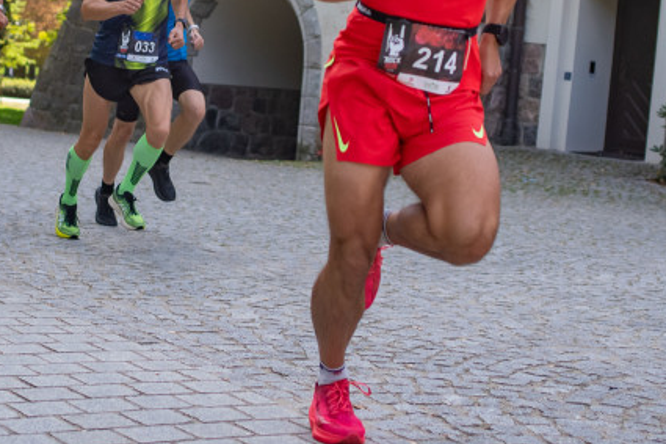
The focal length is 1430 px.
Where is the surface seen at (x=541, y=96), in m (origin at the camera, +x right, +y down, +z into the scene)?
(3.16, -1.91, 21.77)

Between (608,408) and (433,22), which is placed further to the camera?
(608,408)

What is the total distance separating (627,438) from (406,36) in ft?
5.41

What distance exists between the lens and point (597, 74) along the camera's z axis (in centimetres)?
2213

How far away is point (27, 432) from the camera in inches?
178

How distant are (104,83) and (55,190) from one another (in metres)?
3.51

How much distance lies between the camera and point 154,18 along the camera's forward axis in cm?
932

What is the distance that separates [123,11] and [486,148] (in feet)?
15.9

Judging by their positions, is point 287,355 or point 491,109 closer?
point 287,355

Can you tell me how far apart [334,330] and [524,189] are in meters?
12.3

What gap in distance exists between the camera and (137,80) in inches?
372

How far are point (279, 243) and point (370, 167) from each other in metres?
5.72

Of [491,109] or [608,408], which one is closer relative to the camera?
[608,408]

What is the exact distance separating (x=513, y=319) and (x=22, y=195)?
5.89 m

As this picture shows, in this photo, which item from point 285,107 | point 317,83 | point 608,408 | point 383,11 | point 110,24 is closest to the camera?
point 383,11

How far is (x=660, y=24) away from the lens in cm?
2042

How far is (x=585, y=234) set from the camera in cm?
1224

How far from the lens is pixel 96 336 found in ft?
20.2

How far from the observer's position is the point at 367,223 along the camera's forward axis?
15.0 ft

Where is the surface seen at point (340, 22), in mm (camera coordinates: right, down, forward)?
(122, -3022, 21573)

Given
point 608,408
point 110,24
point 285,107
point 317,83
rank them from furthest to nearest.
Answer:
point 285,107, point 317,83, point 110,24, point 608,408

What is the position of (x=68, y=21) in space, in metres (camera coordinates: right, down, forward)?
(-5.10, -3.85, 27.10)

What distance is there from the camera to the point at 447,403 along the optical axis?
5430 millimetres
